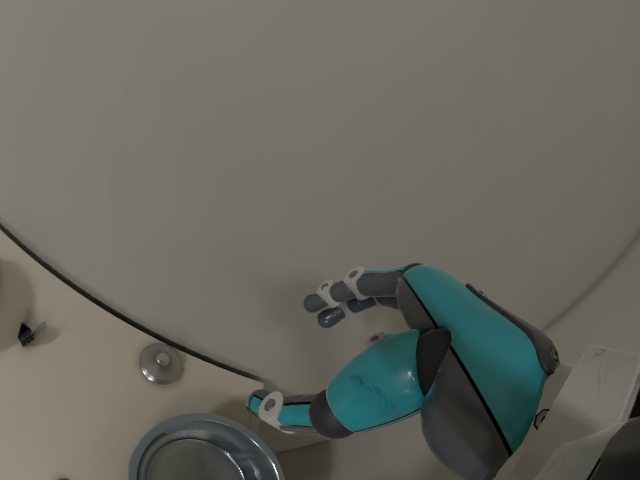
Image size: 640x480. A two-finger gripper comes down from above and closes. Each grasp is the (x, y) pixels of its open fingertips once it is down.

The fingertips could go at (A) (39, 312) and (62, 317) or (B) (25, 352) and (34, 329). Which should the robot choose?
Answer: B

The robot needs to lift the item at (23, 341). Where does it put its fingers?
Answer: [[15, 339], [40, 336]]

